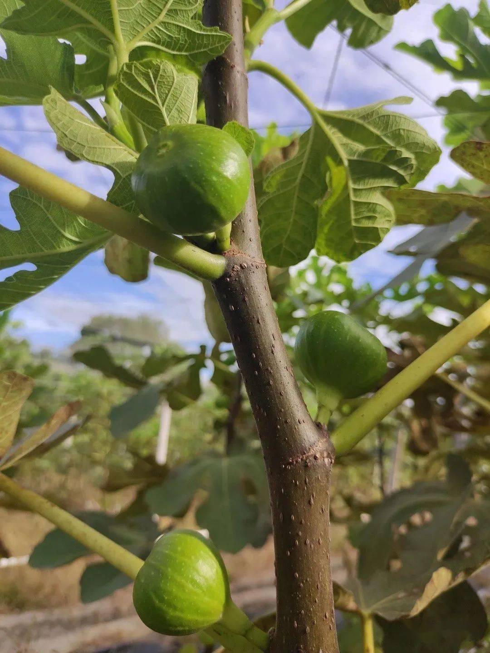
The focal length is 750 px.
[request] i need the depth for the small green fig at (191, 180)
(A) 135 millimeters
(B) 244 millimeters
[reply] (B)
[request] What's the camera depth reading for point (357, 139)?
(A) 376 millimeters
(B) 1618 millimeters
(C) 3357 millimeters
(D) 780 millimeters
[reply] (A)
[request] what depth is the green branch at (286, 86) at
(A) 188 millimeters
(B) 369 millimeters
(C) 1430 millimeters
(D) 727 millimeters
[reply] (B)
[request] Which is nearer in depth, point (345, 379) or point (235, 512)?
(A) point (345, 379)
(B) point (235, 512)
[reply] (A)
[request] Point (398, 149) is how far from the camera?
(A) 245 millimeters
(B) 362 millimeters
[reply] (B)
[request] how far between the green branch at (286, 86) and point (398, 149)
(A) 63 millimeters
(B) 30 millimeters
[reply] (A)
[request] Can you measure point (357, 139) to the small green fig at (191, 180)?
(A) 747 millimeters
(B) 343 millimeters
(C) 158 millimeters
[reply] (C)
